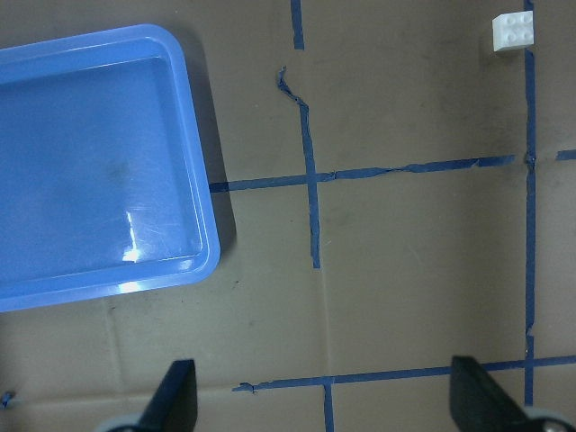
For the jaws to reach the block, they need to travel 20.7 centimeters right, 21.2 centimeters up and 27.5 centimeters forward.
